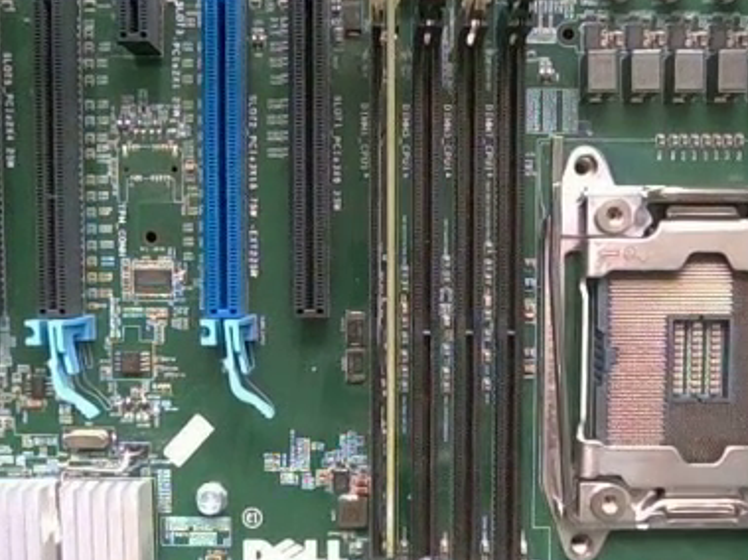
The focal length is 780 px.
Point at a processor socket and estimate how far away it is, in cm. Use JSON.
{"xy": [697, 300], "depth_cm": 18.9}
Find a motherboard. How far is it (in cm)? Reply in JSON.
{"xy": [381, 219], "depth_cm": 19.0}
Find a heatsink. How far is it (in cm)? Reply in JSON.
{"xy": [58, 551], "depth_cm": 18.8}
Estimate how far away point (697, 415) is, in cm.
19.1
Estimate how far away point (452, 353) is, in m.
0.19
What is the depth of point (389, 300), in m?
0.19
